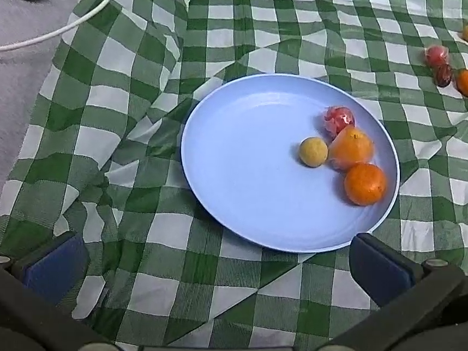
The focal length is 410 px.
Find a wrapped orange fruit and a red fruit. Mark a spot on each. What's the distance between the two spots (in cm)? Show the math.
Wrapped orange fruit: at (351, 147), depth ~ 35.6 cm
Red fruit: at (339, 119), depth ~ 38.4 cm
Gap in the image plane ~ 2.7 cm
Depth gap = 38.4 - 35.6 = 2.8 cm
Distance = sqrt(gap in the image plane**2 + depth gap**2) = sqrt(2.7**2 + 2.8**2) = 3.9 cm
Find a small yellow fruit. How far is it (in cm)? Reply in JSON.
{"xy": [313, 150], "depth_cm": 36.4}
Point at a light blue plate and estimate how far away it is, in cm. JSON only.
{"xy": [249, 156], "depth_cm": 37.8}
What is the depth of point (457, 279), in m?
0.082
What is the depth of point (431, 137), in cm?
40.4
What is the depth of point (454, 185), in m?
0.364
